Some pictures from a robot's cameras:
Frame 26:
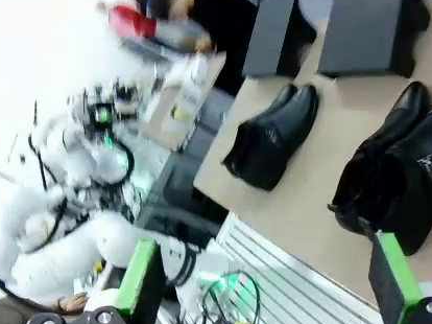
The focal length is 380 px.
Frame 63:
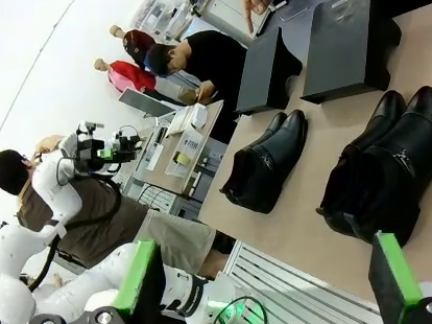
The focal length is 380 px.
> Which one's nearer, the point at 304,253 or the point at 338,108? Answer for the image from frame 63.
point at 304,253
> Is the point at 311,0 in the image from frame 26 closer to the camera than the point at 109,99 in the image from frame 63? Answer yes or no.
Yes.
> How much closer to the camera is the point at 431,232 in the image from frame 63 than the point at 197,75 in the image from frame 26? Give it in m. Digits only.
1.72
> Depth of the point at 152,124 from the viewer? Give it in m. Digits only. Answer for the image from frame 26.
2.48
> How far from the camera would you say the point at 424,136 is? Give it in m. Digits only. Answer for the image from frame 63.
0.50
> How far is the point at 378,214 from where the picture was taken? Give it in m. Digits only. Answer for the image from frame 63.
0.48
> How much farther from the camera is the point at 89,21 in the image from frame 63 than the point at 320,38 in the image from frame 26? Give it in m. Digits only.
4.06
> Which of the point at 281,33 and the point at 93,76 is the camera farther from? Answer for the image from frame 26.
point at 93,76
